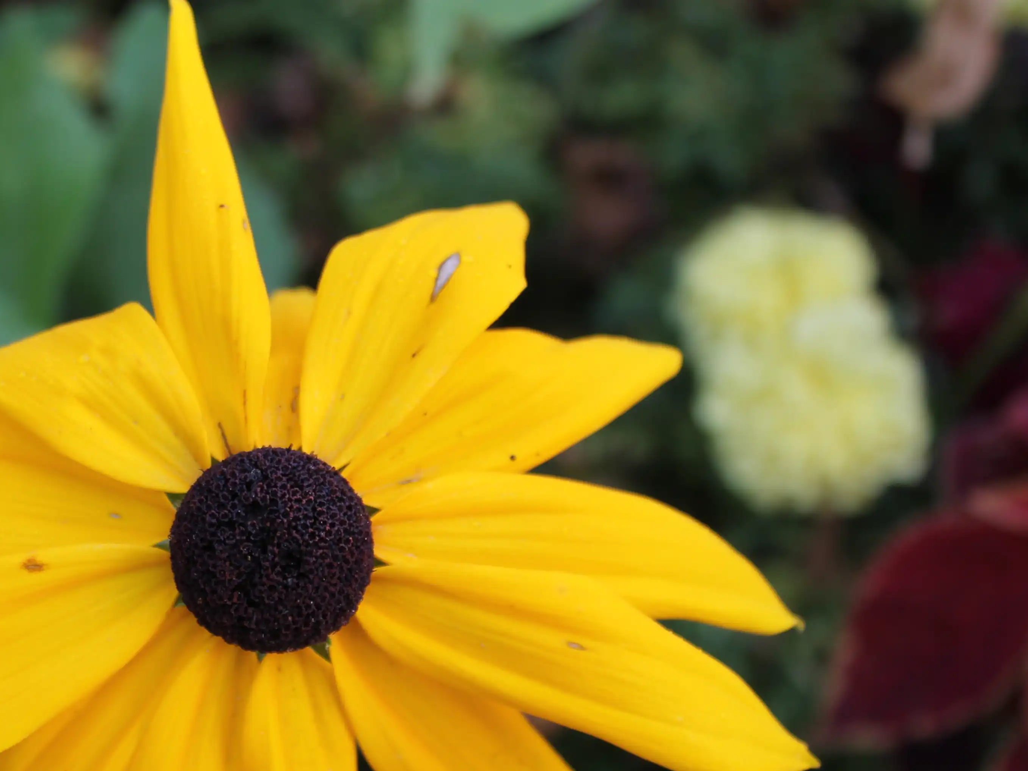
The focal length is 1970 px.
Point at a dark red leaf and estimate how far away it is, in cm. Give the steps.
Position in the image: (936, 628)
Edges: (842, 742), (1017, 538)
Apparent size = √((1017 − 842)² + (742 − 538)²) = 269 px
Physical size ≈ 4.0 cm
Depth = focal length × physical size ÷ apparent size = 1970 × 4.0 ÷ 269 = 29.3 cm
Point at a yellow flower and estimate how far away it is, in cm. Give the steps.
Position in the image: (800, 363)
Edges: (738, 211), (858, 509)
Apparent size = √((858 − 738)² + (509 − 211)²) = 321 px
Physical size ≈ 4.9 cm
Depth = focal length × physical size ÷ apparent size = 1970 × 4.9 ÷ 321 = 30.1 cm
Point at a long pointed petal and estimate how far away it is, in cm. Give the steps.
Position in the image: (581, 668)
Edges: (374, 580), (815, 765)
Apparent size = √((815 − 374)² + (765 − 580)²) = 478 px
Physical size ≈ 4.3 cm
Depth = focal length × physical size ÷ apparent size = 1970 × 4.3 ÷ 478 = 17.7 cm
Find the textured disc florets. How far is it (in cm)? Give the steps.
Position in the image: (272, 549)
Edges: (233, 455), (310, 645)
Apparent size = √((310 − 233)² + (645 − 455)²) = 205 px
Physical size ≈ 1.8 cm
Depth = focal length × physical size ÷ apparent size = 1970 × 1.8 ÷ 205 = 17.3 cm
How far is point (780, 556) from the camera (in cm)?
33.6
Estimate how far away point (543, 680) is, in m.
0.176
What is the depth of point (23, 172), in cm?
30.3
